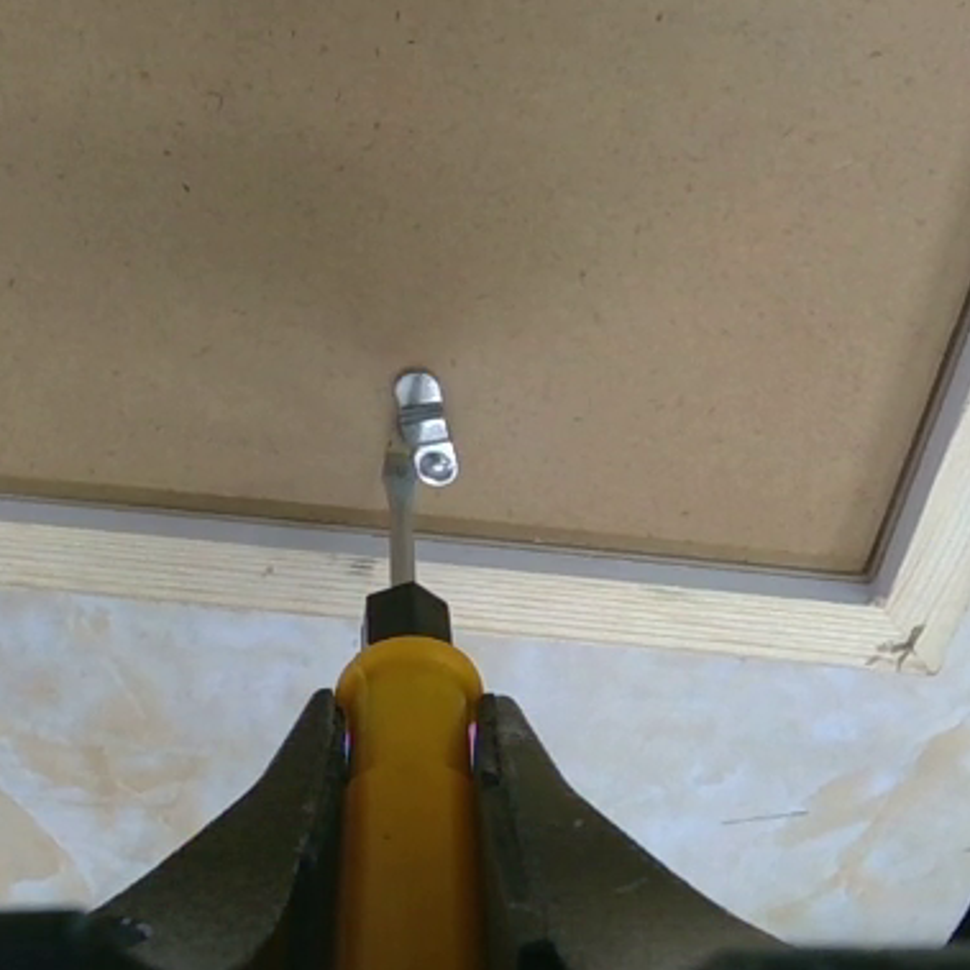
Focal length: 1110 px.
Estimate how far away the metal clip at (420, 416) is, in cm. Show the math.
Physical size ≈ 2.0 cm
Opposite edges: (410, 369), (436, 484)
Size in pixels = √((436 - 410)² + (484 - 369)²) = 118 px
Distance = focal length · physical size / size in pixels = 1110 · 2.0 / 118 = 18.8 cm
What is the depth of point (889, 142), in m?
0.166
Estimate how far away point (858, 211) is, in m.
0.172
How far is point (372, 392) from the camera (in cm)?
19.3
